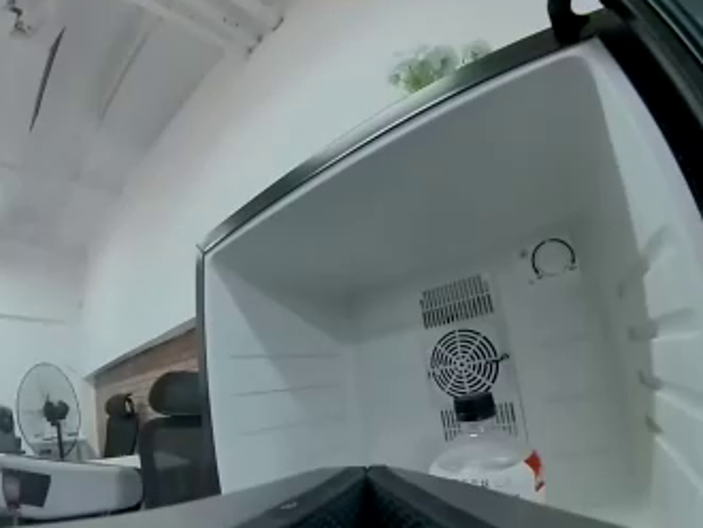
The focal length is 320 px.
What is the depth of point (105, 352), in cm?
246.4
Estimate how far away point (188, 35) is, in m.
1.468
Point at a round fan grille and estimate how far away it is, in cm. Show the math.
Location: (461, 363)
Opposite edges: (431, 363), (499, 363)
Size in pixels = 499 - 431 = 68 px
Real size ≈ 8.1 cm
Depth = focal length × real size / size in pixels = 320 × 8.1 / 68 = 38.1 cm
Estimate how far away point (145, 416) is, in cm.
198.9
